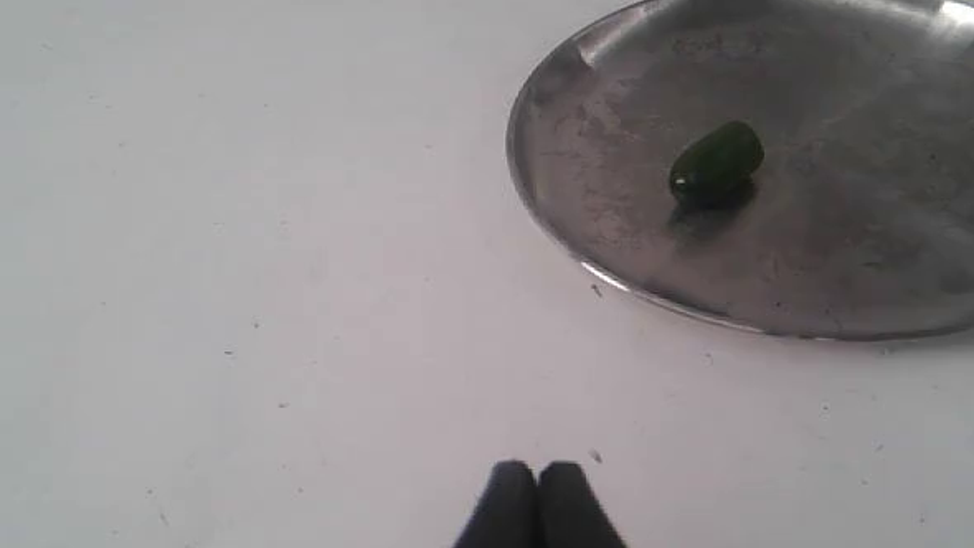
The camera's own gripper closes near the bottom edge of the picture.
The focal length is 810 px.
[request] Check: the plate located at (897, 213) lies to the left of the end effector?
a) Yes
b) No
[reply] b) No
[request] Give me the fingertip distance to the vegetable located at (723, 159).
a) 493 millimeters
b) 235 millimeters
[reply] b) 235 millimeters
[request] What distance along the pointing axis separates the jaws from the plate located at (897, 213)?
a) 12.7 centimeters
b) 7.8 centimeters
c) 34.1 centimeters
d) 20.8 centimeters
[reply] d) 20.8 centimeters
